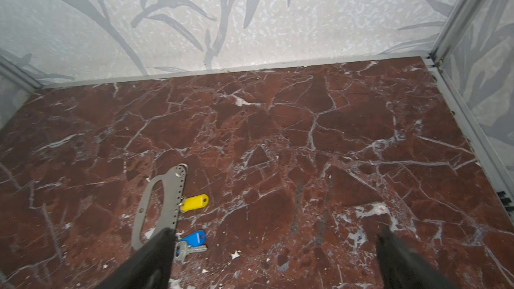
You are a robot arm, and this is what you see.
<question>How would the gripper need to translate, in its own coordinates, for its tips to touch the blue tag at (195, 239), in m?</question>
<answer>That's 0.124 metres to the left, 0.222 metres down and 0.155 metres forward.</answer>
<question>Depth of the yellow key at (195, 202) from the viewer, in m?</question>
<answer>About 0.363 metres from the camera.</answer>
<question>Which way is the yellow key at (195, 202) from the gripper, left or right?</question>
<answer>Left, as far as I can tell.</answer>
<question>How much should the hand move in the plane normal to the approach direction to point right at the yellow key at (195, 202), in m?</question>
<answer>To line the gripper up with the yellow key at (195, 202) in its own frame, it should move 0.136 metres to the left and 0.196 metres down.</answer>
